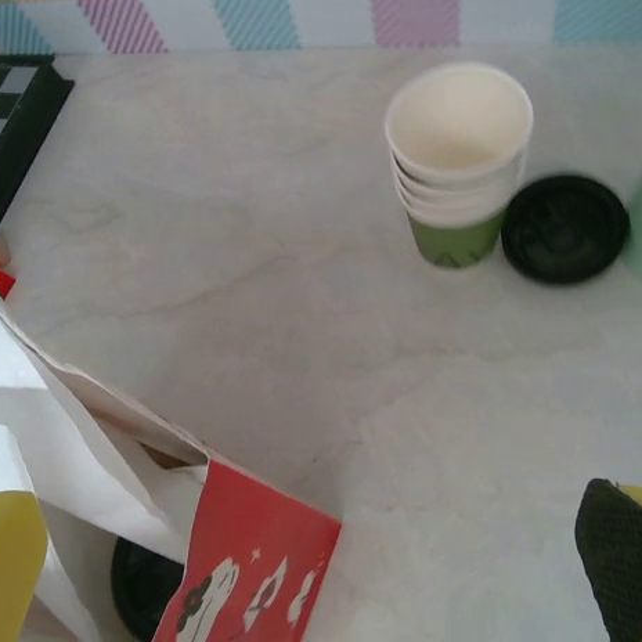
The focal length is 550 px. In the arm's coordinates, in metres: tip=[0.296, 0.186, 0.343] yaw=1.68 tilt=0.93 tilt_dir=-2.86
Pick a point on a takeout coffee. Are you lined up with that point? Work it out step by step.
Takeout coffee: pixel (145, 587)
Going straight down, the gripper lands at: (416, 560)
Offset right in the picture ≈ -0.140 m
Offset up in the picture ≈ -0.016 m
Picture right, in the arm's axes = (cos(yaw), sin(yaw)) = (cos(1.68), sin(1.68)) = (-0.109, 0.994)
Picture up, in the arm's axes = (-sin(yaw), cos(yaw)) = (-0.994, -0.109)
Move = offset right × picture right + offset up × picture up = -0.140 × (-0.109, 0.994) + (-0.016) × (-0.994, -0.109) = (0.031, -0.137) m
New position = tip + move = (0.296, 0.186) + (0.031, -0.137) = (0.327, 0.049) m
Length of the move = √(0.031² + (-0.137)²) = 0.140 m
Lined up (within 0.02 m)? 0.140 ≥ 0.02, so no
